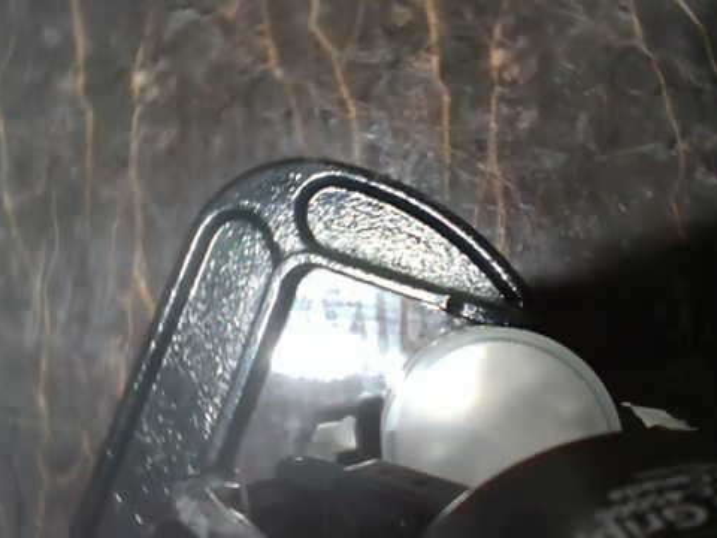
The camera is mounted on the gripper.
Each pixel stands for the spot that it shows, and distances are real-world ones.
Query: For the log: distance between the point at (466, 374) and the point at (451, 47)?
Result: approx. 14.8 centimeters
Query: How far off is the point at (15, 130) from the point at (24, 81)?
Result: approx. 2.1 centimeters
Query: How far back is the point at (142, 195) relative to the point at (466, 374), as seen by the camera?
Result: approx. 9.2 centimeters
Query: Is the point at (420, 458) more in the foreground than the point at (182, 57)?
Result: yes
